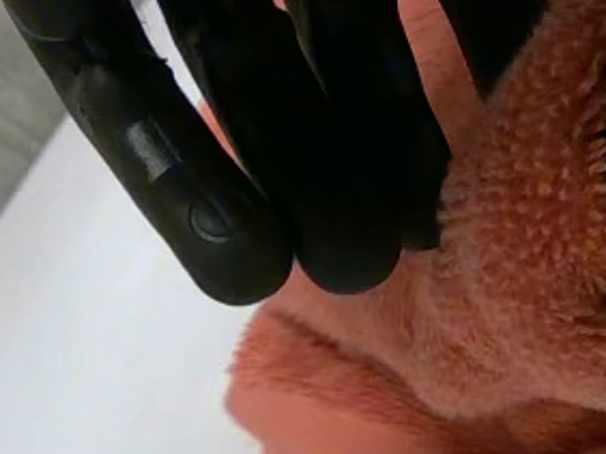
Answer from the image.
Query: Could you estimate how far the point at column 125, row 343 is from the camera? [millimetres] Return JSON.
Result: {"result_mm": 378}
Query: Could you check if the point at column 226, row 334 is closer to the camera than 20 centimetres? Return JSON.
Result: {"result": false}
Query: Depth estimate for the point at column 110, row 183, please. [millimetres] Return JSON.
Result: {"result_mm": 506}
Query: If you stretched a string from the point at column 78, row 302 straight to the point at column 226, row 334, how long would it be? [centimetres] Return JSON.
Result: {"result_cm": 15}
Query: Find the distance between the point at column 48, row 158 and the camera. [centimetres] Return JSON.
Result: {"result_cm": 64}
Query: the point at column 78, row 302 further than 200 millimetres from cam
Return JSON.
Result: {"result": true}
